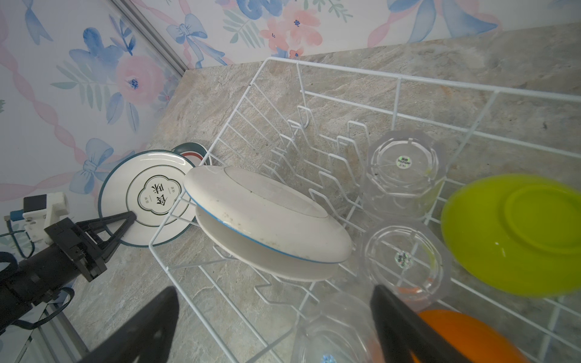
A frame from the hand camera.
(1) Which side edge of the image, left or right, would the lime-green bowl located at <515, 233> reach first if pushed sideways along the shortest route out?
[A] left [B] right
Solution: [B] right
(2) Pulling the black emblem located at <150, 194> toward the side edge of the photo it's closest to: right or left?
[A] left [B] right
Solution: [A] left
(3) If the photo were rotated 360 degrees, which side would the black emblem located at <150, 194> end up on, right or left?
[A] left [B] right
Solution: [A] left
